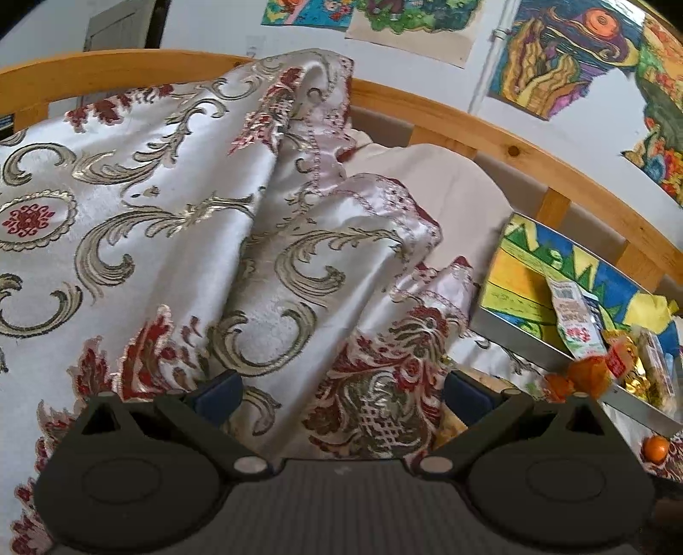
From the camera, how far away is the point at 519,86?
0.42 m

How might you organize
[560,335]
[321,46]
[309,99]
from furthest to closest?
1. [321,46]
2. [309,99]
3. [560,335]

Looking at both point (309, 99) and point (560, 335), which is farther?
point (309, 99)

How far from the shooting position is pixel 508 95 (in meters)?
0.44

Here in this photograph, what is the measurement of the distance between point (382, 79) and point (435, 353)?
557mm

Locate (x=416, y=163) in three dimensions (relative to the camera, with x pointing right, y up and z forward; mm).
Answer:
(108, 197, 431)

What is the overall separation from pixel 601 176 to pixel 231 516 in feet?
2.25

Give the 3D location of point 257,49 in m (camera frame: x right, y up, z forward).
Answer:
(-0.214, 0.614, 0.587)

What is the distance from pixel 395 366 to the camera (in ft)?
0.74

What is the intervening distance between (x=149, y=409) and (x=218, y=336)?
0.287ft

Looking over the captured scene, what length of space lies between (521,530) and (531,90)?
0.64m

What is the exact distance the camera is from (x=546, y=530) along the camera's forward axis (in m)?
0.03

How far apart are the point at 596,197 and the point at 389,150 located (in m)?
0.37

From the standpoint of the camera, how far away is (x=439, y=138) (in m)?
0.48

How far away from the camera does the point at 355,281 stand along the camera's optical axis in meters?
0.23

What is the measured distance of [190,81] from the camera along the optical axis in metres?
0.33

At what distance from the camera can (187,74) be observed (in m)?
0.32

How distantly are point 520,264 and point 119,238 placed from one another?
46.4 centimetres

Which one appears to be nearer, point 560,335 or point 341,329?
point 341,329

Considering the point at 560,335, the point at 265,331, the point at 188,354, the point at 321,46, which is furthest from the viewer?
the point at 321,46

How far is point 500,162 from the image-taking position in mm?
462

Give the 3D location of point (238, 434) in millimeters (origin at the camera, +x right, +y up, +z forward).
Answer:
(-53, -70, 143)

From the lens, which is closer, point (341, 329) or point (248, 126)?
point (341, 329)
